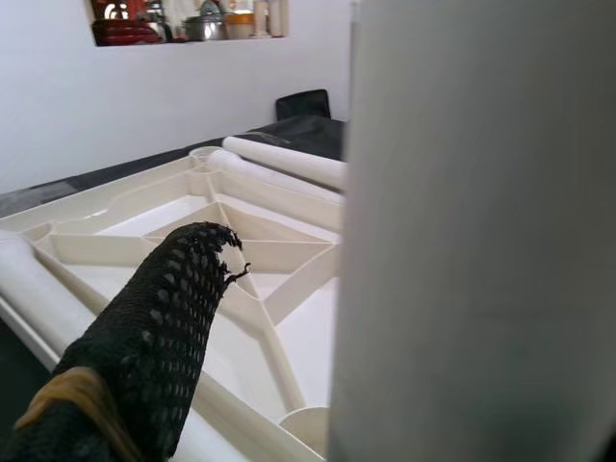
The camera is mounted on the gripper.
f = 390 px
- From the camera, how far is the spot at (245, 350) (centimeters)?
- 24.9 cm
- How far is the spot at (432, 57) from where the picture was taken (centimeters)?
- 3.8 cm
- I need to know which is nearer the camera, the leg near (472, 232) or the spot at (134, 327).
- The leg near (472, 232)
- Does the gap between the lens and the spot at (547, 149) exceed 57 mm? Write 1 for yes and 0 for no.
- 0
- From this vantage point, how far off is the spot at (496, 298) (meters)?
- 0.042 m
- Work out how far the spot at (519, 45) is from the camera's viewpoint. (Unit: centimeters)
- 3.4 cm
